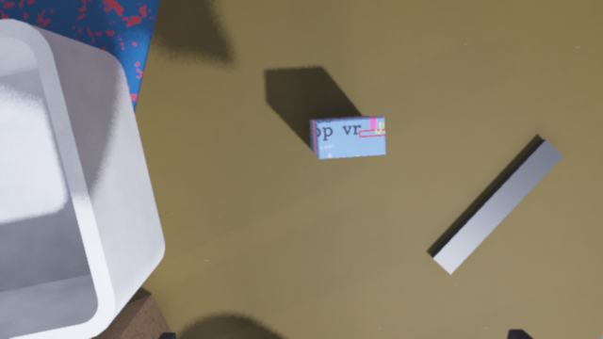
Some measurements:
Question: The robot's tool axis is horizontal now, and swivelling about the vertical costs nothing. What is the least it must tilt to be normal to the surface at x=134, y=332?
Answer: 0°

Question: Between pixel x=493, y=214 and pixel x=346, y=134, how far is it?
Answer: 11.8 centimetres

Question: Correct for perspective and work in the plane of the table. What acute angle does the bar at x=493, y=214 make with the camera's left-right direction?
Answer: 48°

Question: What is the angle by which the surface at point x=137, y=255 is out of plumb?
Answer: 0°

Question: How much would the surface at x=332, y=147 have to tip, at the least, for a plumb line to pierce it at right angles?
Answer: 0°

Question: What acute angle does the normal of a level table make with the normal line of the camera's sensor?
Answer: 7°

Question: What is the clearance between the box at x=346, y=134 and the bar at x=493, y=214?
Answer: 7.5 centimetres

